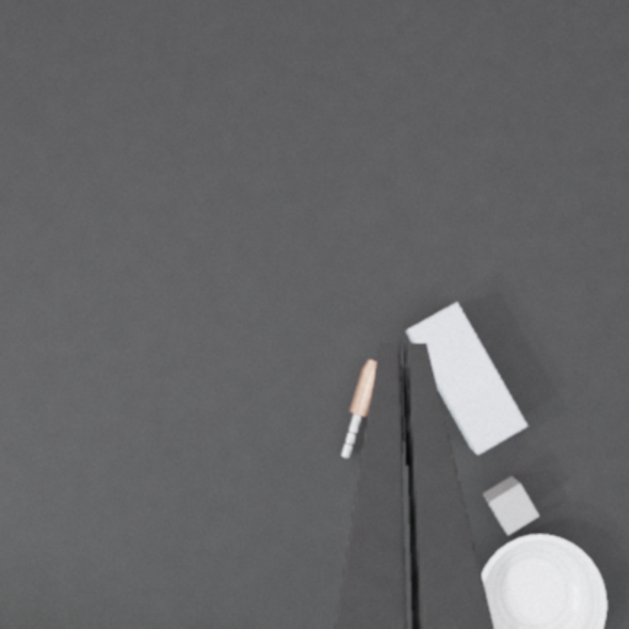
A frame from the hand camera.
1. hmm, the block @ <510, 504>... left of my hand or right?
Relative to the end effector, the block @ <510, 504> falls on the right.
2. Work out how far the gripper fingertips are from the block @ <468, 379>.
The block @ <468, 379> sits 0.251 metres from the gripper's fingertips.
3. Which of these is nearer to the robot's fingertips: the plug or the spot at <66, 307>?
Checking the plug against the spot at <66, 307>, the one nearer my gripper is the plug.
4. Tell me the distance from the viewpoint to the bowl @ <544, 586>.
In this image, the depth of the bowl is roughly 0.392 metres.
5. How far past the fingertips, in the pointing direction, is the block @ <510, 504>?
Counting only the direction the gripper points, the block @ <510, 504> is ahead of the jaw tips by 0.057 metres.
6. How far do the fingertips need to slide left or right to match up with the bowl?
The arm's lateral step to align the jaws with the bowl is 0.101 metres to the right.
